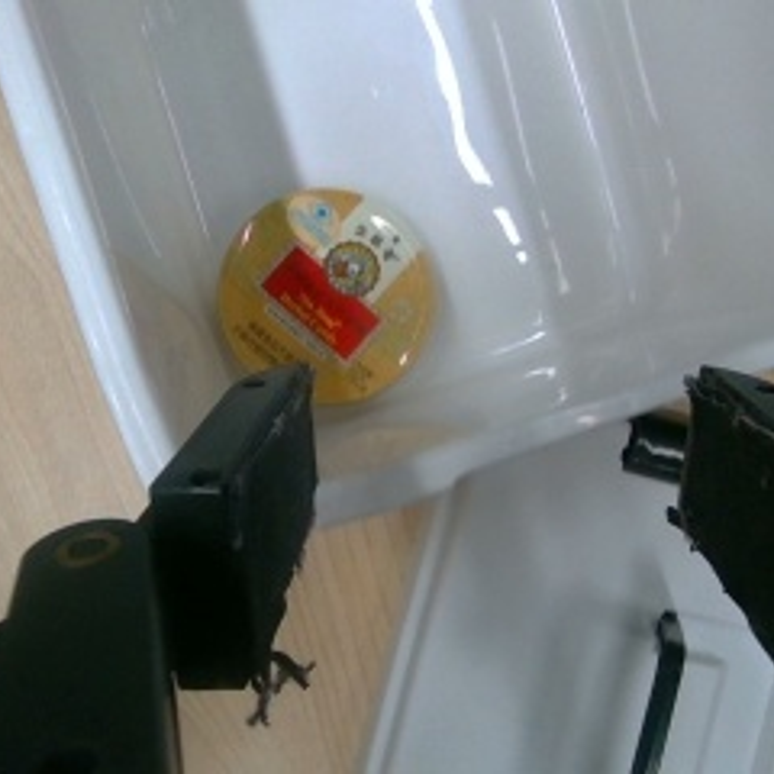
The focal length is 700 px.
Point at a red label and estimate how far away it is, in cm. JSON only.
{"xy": [330, 314], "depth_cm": 22.7}
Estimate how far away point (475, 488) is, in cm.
23.8
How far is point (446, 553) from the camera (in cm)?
23.7
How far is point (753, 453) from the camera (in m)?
0.09
